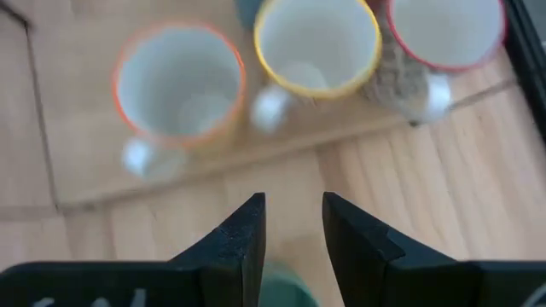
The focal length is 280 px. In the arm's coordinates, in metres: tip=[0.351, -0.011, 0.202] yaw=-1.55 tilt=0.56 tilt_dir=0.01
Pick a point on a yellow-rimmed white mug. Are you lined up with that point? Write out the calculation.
Yellow-rimmed white mug: pixel (317, 35)
Where the gripper would land: (280, 208)
Offset right in the picture ≈ 0.025 m
Offset up in the picture ≈ 0.127 m
Picture right, in the arm's axes = (cos(yaw), sin(yaw)) = (cos(-1.55), sin(-1.55)) = (0.021, -1.000)
Picture up, in the arm's axes = (-sin(yaw), cos(yaw)) = (1.000, 0.021)
Move = offset right × picture right + offset up × picture up = 0.025 × (0.021, -1.000) + 0.127 × (1.000, 0.021) = (0.128, -0.022) m
Target = tip + move = (0.351, -0.011) + (0.128, -0.022) = (0.479, -0.033) m
Length of the move = √(0.128² + (-0.022)²) = 0.130 m
Lined up (within 0.02 m)? 0.130 ≥ 0.02, so no
